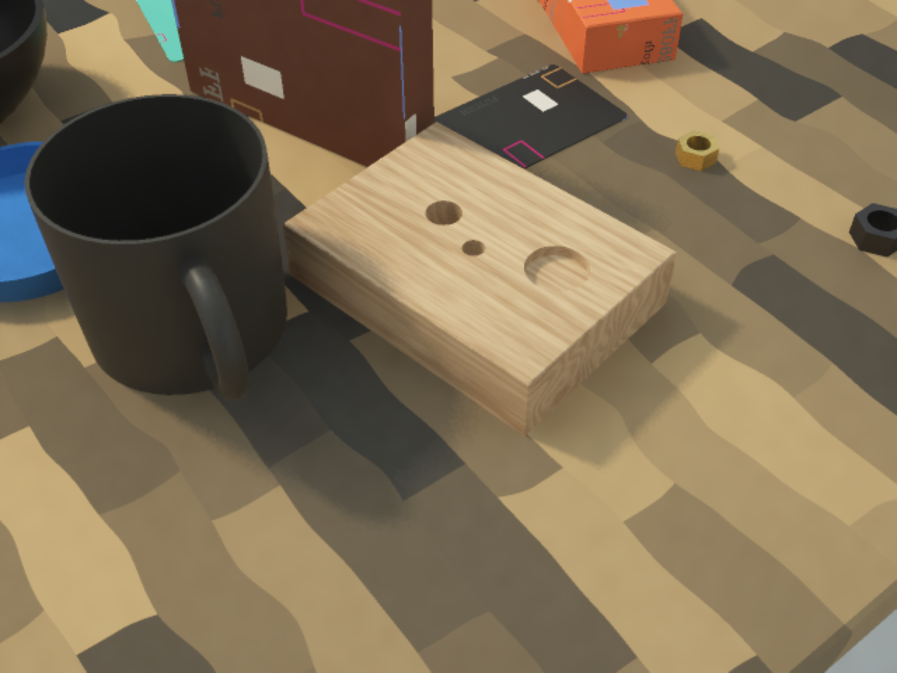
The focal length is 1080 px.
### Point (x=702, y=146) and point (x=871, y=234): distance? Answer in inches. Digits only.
3

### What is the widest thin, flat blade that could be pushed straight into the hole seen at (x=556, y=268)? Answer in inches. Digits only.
1

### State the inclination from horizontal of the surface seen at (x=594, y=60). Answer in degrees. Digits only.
90

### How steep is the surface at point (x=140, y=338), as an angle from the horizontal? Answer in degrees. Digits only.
88

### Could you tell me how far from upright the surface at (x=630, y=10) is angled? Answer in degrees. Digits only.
90

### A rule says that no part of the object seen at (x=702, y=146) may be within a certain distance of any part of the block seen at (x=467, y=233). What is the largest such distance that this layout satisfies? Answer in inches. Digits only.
3

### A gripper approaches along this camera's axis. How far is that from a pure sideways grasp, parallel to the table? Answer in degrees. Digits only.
47

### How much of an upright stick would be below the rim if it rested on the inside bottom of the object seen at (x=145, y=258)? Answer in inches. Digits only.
3

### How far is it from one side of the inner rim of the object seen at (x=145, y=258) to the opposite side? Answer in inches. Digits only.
3

